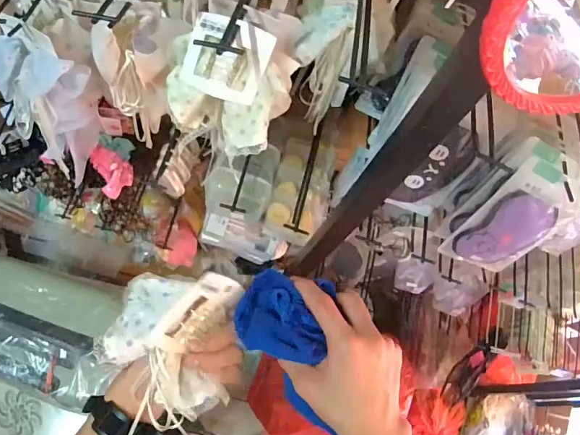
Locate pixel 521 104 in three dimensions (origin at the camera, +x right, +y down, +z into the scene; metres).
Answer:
(0.181, -0.089, 0.301)

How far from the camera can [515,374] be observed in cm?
121.2

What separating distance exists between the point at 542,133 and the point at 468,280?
1.164ft

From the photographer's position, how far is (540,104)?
1.002 ft

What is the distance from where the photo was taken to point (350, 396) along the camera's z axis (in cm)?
35.3

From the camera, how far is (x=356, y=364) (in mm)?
358

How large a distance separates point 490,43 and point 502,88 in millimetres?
50

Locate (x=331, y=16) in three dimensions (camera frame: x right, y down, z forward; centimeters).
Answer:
(5.6, -22.5, 46.6)

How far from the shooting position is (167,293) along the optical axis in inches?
13.97

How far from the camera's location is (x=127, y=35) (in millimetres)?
409

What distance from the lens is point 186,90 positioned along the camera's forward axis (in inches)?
17.28

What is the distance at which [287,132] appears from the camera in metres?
0.782

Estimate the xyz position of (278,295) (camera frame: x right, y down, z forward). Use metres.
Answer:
(-0.009, 0.067, 0.386)

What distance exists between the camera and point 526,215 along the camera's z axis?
1.670 feet
